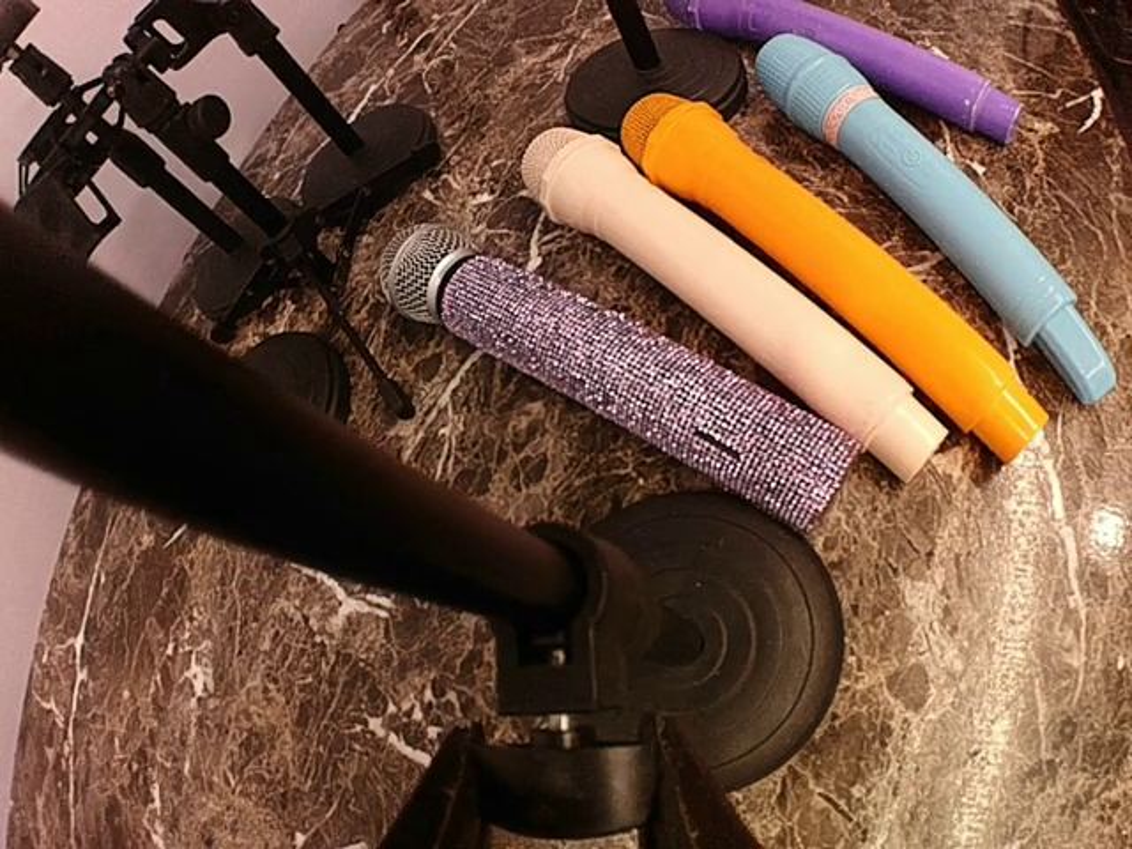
The width across the microphone @ (756, 443) works out to 36 mm.
The direct distance between the stand @ (690, 62) and the microphone @ (756, 443) works out to 244 mm.
